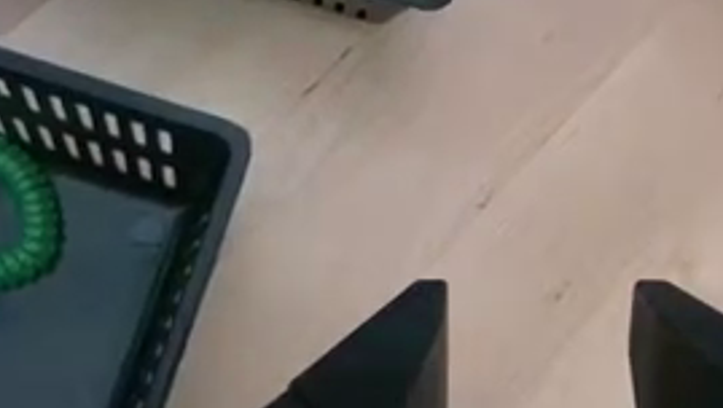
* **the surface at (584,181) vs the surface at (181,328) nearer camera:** surface at (181,328)
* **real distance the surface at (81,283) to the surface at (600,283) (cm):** 16
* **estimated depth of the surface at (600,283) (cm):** 28
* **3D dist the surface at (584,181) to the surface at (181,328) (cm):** 14
